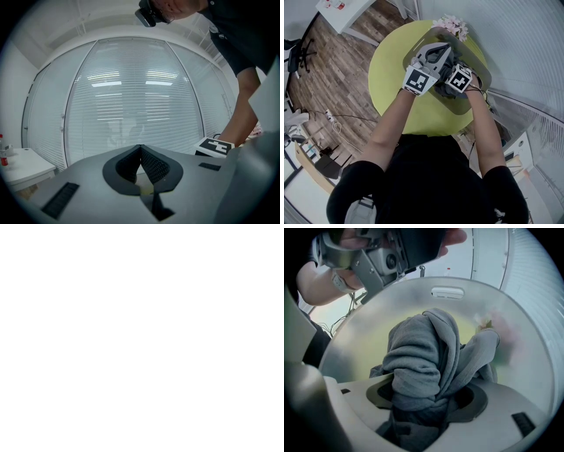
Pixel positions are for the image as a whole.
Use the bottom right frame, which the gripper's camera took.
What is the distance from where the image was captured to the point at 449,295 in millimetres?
627

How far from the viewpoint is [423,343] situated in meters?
0.086

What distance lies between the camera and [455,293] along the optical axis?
0.578 meters
